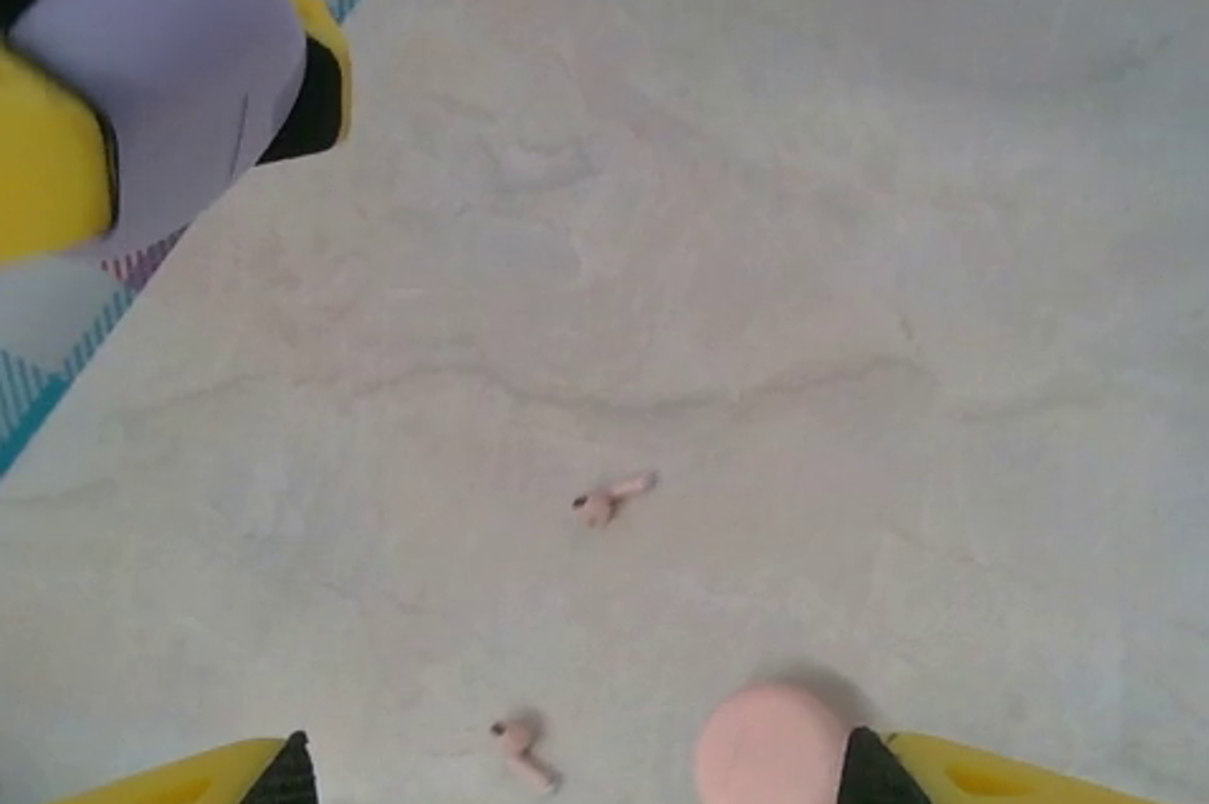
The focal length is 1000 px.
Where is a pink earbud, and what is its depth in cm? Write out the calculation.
Pixel: (512, 734)
Edge pixels: (505, 720), (547, 792)
Size in the image = √((547 - 505)² + (792 - 720)²) = 83 px
Actual size ≈ 2.9 cm
Distance = focal length · actual size / size in the image = 1000 · 2.9 / 83 = 34.9 cm
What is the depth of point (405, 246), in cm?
54.6
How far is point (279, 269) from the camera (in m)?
0.607
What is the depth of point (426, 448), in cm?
46.5
